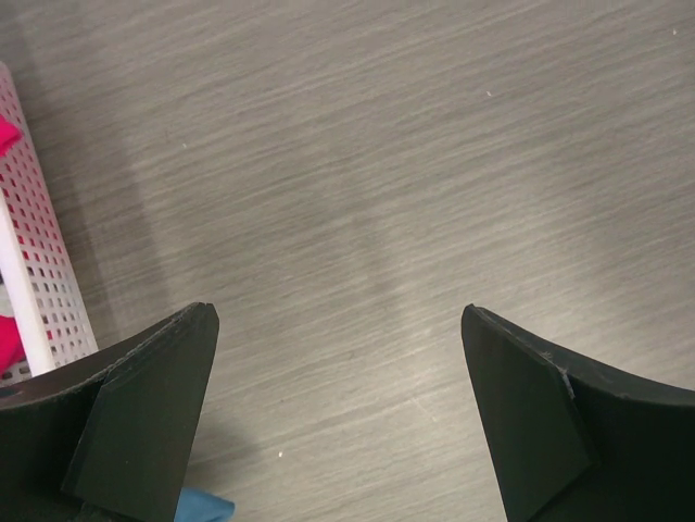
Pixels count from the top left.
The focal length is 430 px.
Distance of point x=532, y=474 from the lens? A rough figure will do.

0.10 m

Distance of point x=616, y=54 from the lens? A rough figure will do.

0.34 m

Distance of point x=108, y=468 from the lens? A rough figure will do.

0.08 m

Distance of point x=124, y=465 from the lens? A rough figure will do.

0.09 m

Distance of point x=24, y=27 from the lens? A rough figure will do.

0.35 m

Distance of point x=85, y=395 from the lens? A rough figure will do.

0.07 m

